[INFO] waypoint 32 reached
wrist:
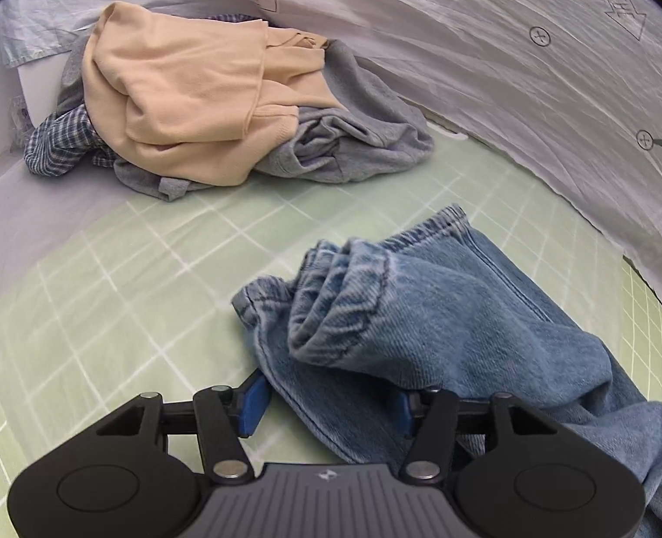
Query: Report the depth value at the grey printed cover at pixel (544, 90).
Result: About 31.2 centimetres.
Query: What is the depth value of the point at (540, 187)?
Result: About 36.3 centimetres.
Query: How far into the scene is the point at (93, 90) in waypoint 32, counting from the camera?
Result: About 20.3 centimetres.
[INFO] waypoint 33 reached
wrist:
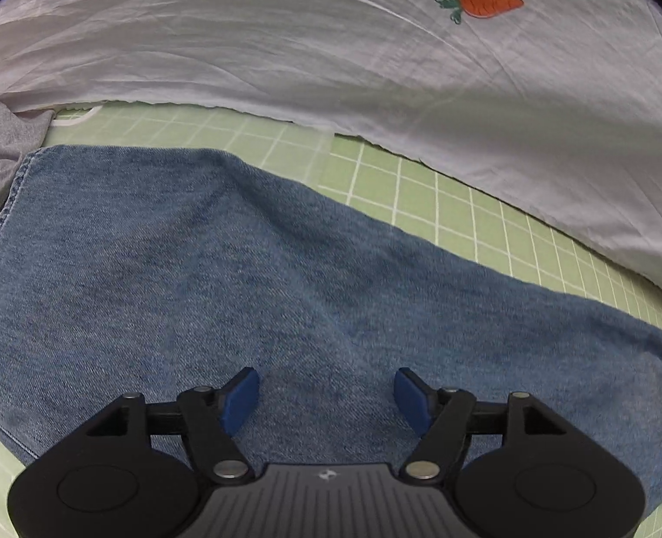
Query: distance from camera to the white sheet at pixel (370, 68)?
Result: About 25.4 centimetres.
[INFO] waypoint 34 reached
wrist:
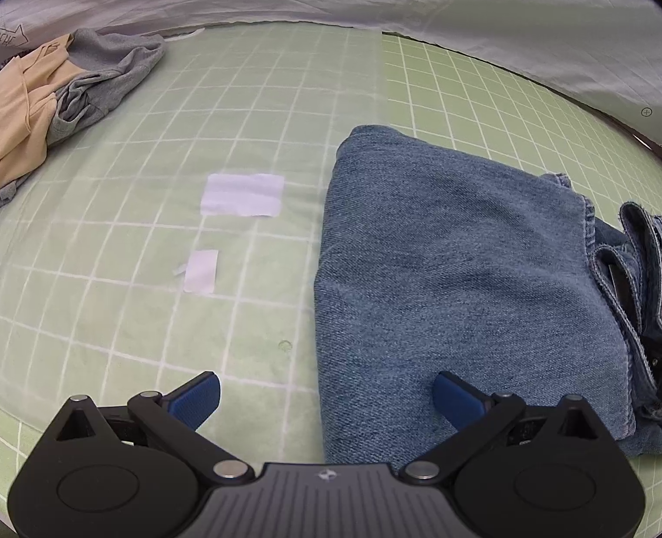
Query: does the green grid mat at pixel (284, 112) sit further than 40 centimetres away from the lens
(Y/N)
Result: N.
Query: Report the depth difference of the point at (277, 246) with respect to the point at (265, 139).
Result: About -4.9 centimetres.
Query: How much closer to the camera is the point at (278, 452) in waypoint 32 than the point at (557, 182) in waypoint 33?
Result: 14.8 centimetres.
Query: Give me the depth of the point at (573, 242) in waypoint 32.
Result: About 30.0 centimetres.
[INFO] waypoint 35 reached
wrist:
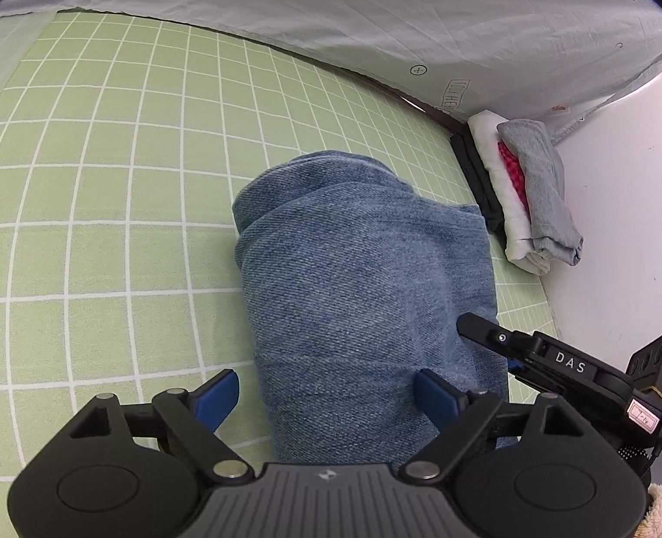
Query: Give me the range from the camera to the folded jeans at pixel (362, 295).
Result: About 13.9 centimetres.
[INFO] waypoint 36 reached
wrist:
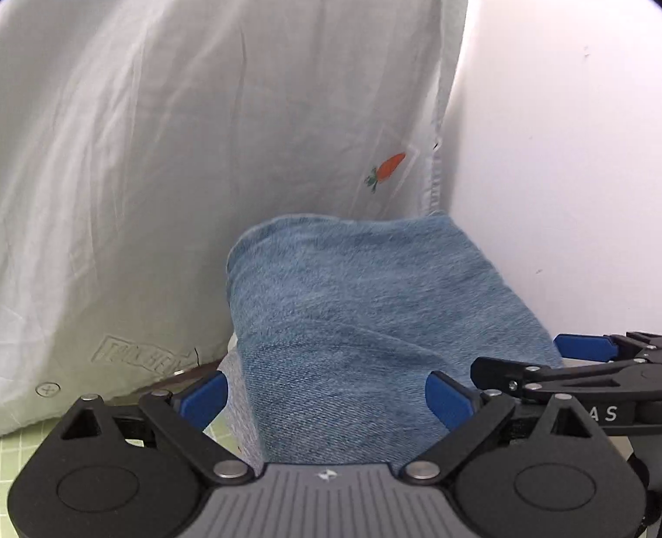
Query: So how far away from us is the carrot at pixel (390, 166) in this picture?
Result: About 33.0 centimetres.
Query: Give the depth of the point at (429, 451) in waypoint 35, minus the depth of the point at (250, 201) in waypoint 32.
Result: -18.1 centimetres.
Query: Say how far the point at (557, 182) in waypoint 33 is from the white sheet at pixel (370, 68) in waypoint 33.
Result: About 22.8 centimetres.
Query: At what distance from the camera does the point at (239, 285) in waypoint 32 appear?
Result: About 19.5 centimetres.
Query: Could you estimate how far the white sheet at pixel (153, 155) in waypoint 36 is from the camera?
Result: About 19.1 centimetres.
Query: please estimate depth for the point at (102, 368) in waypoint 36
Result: About 24.0 centimetres.
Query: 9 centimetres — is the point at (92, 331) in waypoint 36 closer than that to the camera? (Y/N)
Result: N.
